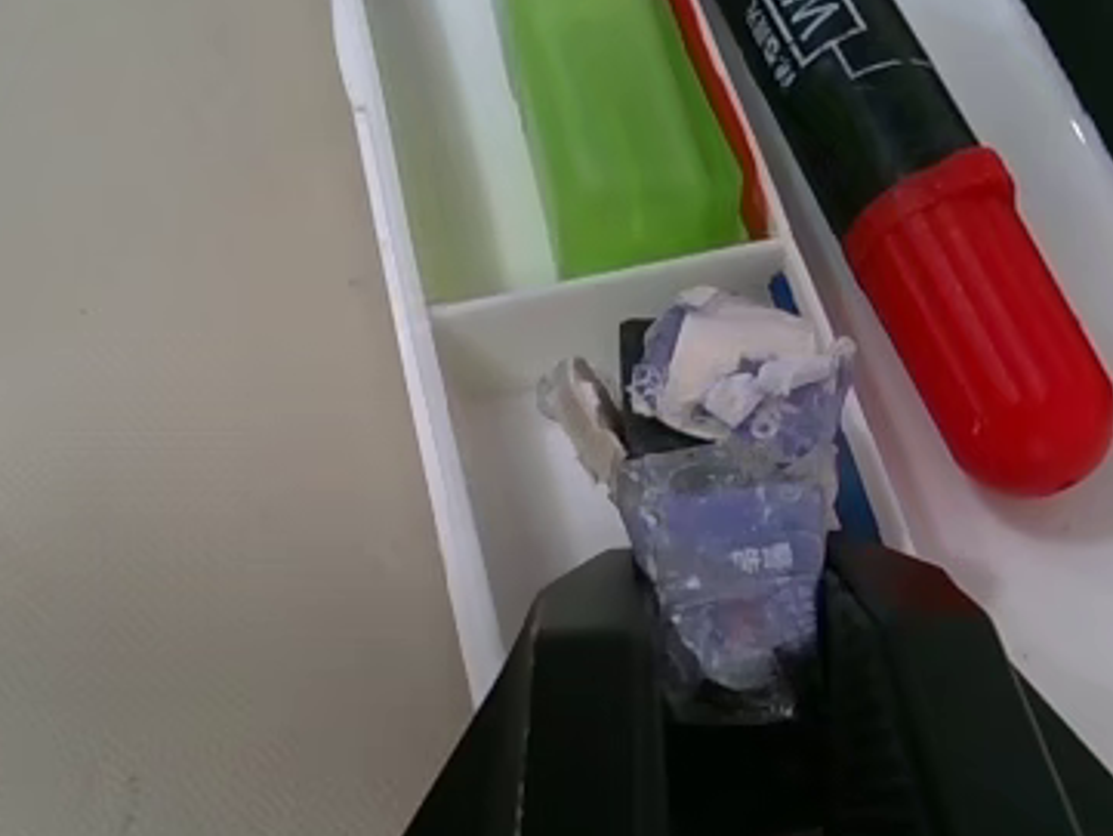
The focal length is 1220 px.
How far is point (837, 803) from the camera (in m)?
0.085
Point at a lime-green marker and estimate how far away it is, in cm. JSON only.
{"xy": [633, 158], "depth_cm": 11.6}
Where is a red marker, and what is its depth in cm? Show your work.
Location: (948, 266)
Endpoints: (788, 138), (928, 65)
Size in the image = sqrt((928 - 788)**2 + (138 - 65)**2) = 158 px
Actual size ~ 1.6 cm
Distance = focal length * actual size / size in the image = 1220 * 1.6 / 158 = 12.4 cm
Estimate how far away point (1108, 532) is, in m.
0.119
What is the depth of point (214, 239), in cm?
14.0
